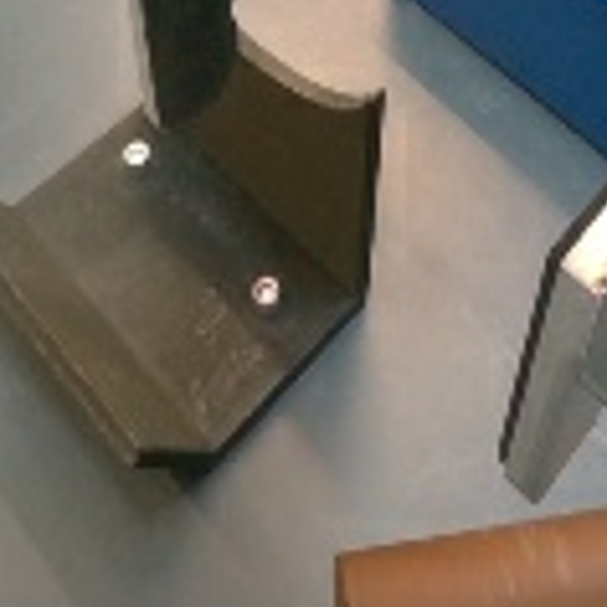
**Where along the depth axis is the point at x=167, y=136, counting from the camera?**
33.7 cm.

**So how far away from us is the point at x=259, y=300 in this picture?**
28.8 cm.

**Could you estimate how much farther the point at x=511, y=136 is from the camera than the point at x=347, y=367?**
6.0 cm.

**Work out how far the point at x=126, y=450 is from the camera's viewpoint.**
23.1 cm.

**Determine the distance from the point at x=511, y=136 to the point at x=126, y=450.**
20.3 cm.

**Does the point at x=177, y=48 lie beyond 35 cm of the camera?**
Nope.

